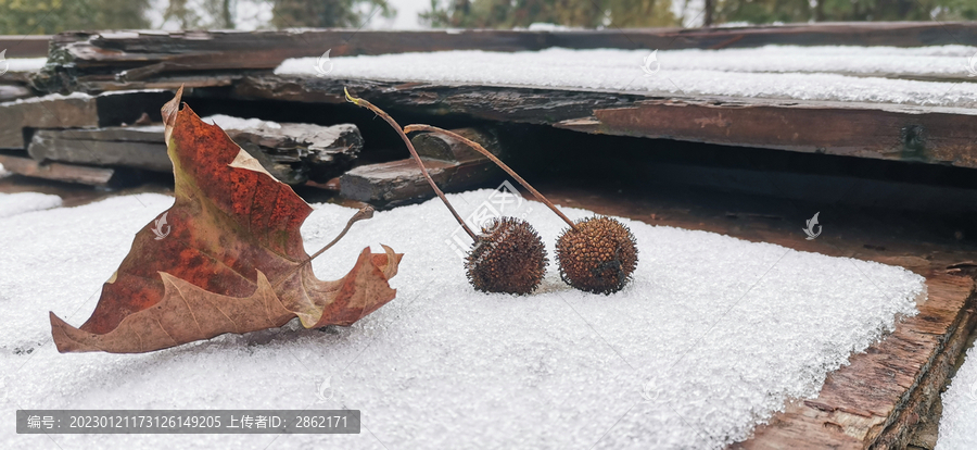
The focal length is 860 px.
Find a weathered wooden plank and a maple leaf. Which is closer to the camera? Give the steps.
Weathered wooden plank: at (258, 142), depth: about 43.4 cm
Maple leaf: at (223, 258), depth: about 26.3 cm
Comparison: 26.3 < 43.4
Closer: maple leaf
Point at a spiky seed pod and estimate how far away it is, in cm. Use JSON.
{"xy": [597, 255], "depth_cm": 29.1}
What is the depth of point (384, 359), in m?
0.249
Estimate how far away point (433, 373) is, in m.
0.244
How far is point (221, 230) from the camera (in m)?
0.263
